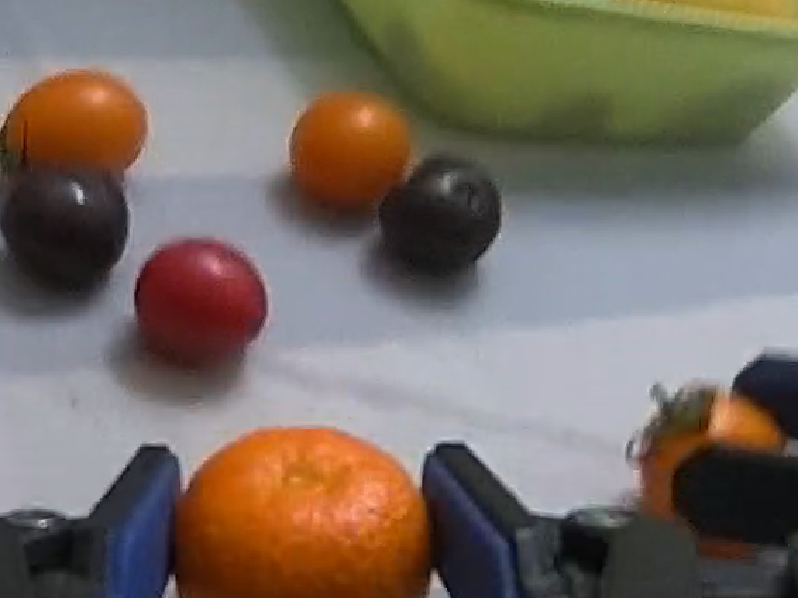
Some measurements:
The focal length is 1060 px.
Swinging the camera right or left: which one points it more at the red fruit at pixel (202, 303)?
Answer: left
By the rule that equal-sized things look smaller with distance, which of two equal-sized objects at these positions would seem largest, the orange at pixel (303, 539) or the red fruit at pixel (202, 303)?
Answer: the orange
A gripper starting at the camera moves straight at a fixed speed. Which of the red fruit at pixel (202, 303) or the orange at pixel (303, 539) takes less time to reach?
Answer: the orange
